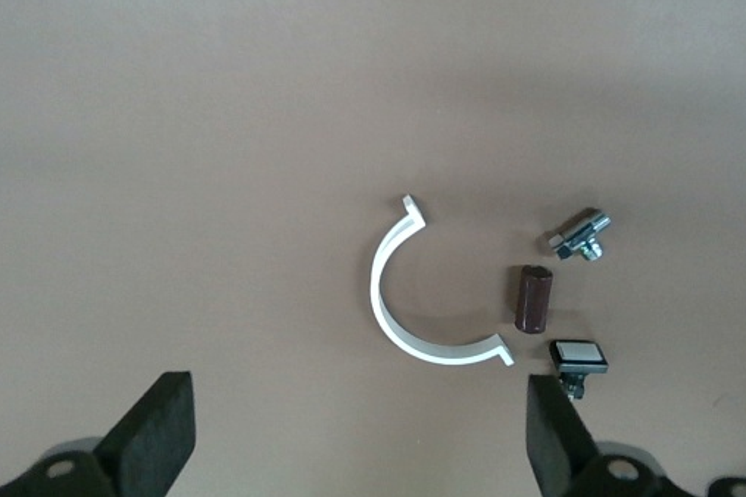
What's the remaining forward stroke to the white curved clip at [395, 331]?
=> 38.5 centimeters.
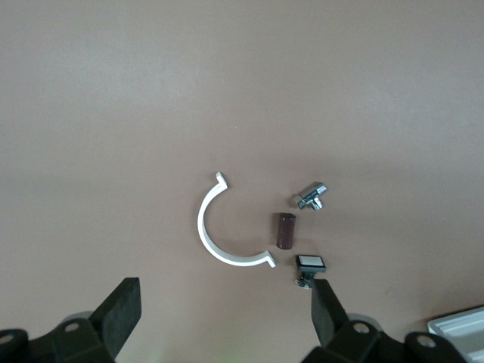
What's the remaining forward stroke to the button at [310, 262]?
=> 36.7 centimeters.
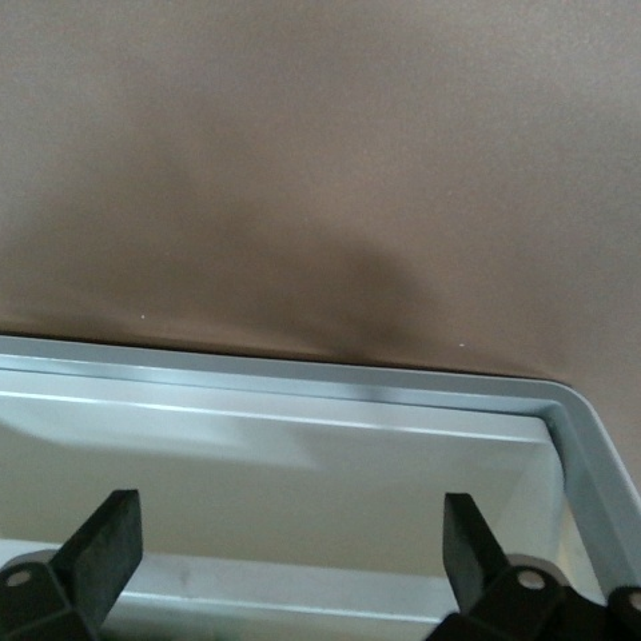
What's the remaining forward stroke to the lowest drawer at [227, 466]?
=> 5.1 centimeters.
